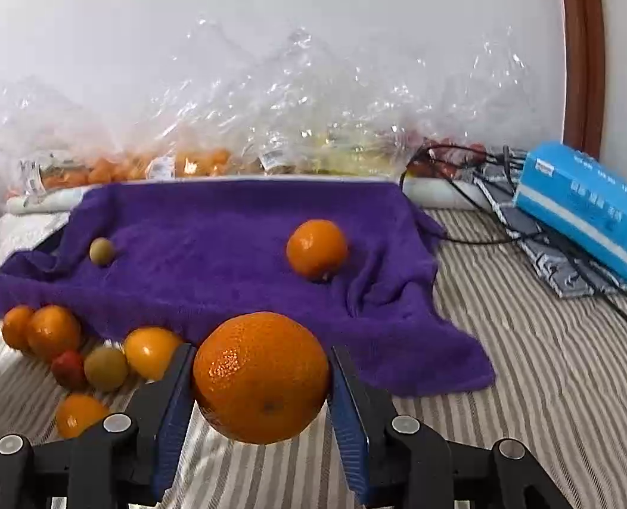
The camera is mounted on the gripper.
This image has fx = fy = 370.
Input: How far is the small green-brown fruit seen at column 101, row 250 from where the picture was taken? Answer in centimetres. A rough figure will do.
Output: 29 cm
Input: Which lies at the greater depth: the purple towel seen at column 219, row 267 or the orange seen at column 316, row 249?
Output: The purple towel
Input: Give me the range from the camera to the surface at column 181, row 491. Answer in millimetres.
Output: 136 mm
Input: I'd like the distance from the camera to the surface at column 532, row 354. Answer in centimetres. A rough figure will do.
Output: 20 cm
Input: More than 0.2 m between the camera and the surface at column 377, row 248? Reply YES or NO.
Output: YES
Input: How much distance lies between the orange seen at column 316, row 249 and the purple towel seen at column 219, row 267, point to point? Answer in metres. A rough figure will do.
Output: 0.09 m
